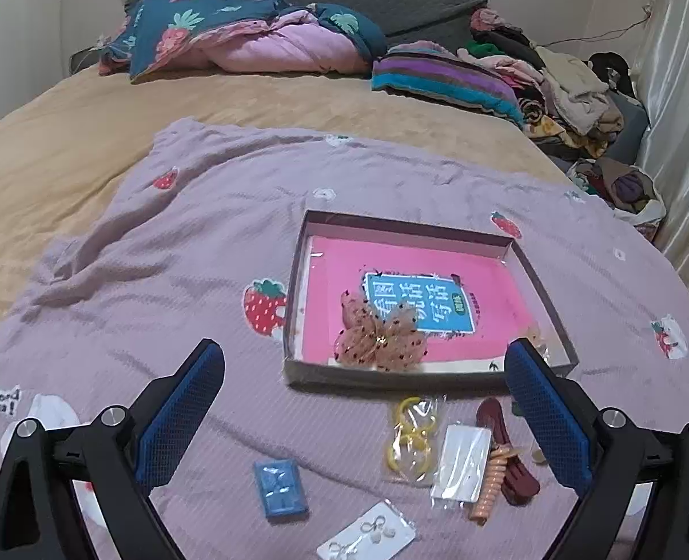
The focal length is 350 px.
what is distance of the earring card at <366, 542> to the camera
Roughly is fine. 20 centimetres
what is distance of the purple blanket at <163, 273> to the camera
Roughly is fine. 36 centimetres
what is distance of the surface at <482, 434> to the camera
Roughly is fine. 27 centimetres
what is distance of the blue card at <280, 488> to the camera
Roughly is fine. 22 centimetres
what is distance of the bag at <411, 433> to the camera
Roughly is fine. 27 centimetres
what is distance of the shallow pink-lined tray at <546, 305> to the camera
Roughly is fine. 39 centimetres
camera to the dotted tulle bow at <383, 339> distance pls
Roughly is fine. 32 centimetres
